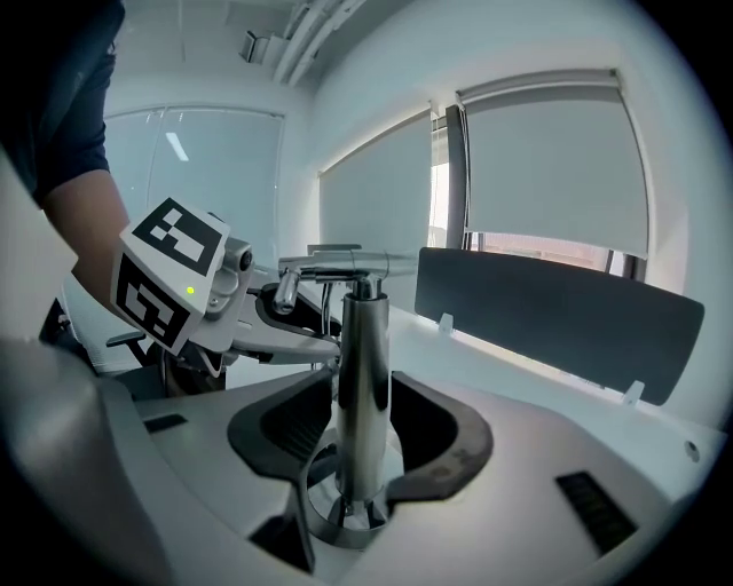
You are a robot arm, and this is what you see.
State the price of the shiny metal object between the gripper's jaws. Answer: Can't tell from the photo
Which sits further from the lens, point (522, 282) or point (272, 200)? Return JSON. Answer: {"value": "point (272, 200)"}
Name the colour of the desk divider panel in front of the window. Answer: Dark grey
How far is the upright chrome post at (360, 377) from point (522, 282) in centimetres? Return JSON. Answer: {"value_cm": 44.5}
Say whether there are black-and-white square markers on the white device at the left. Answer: Yes, the white device has black-and-white square markers on it.
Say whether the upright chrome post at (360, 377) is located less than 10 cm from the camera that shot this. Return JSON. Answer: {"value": true}
